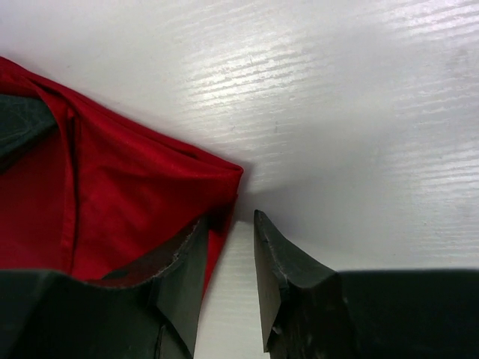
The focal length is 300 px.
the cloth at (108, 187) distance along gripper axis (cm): 2.8
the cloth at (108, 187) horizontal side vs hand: left
